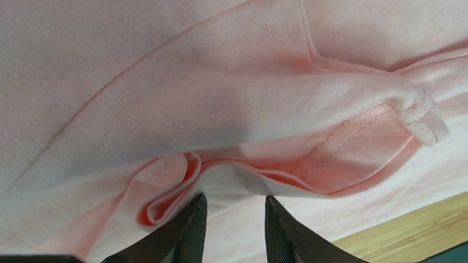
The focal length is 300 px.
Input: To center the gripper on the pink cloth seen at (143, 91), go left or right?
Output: Confirmed: left.
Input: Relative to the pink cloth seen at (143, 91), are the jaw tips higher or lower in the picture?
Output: The jaw tips are lower in the picture.
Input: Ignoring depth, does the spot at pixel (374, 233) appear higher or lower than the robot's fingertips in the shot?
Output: In the shot, the spot at pixel (374, 233) appears lower than the robot's fingertips.
